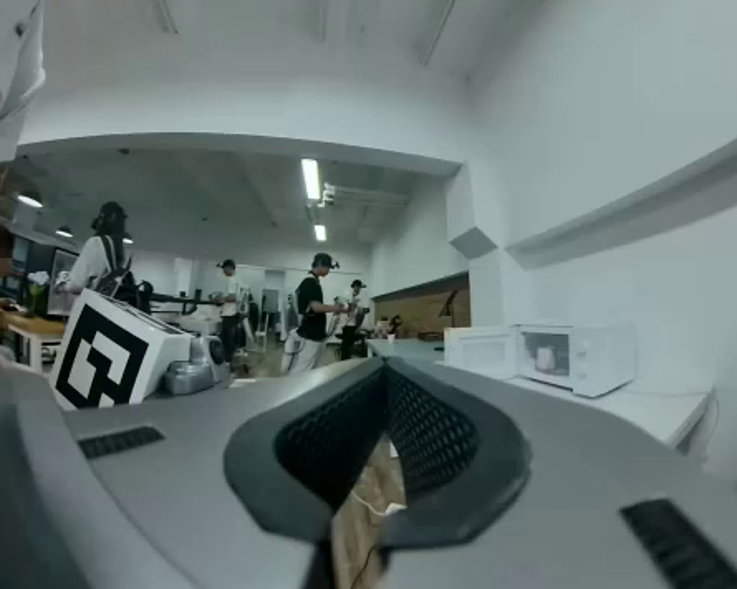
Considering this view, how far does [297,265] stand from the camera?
20.228 ft

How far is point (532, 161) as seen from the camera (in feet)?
3.640

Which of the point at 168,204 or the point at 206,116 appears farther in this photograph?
the point at 168,204

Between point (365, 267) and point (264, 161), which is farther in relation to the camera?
point (365, 267)

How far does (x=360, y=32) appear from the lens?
145.0cm

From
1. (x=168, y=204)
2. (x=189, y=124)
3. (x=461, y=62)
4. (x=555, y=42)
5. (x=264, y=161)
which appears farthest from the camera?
(x=168, y=204)

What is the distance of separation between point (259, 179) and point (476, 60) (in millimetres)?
4174

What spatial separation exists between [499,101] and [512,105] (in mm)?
193

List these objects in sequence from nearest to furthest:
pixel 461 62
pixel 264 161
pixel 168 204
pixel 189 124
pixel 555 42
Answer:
pixel 555 42
pixel 189 124
pixel 461 62
pixel 264 161
pixel 168 204

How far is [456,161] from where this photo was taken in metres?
1.586

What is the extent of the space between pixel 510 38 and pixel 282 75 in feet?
5.777

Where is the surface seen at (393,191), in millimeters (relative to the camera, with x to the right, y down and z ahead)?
(423, -1806, 4107)

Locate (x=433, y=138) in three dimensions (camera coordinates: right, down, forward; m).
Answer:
(0.471, -1.145, 1.567)

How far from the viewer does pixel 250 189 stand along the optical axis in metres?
4.738

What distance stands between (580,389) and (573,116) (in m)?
1.215

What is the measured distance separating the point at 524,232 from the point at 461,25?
1.716 m

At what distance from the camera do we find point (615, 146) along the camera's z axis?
0.608m

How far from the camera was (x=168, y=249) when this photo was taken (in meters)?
5.194

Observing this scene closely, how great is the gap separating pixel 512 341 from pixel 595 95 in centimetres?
122.8

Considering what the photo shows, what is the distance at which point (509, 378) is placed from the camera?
42.47 inches

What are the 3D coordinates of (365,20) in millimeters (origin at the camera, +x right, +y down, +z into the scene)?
(-91, -2264, 1329)

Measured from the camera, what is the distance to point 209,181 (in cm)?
435.6

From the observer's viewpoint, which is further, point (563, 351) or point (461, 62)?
point (461, 62)
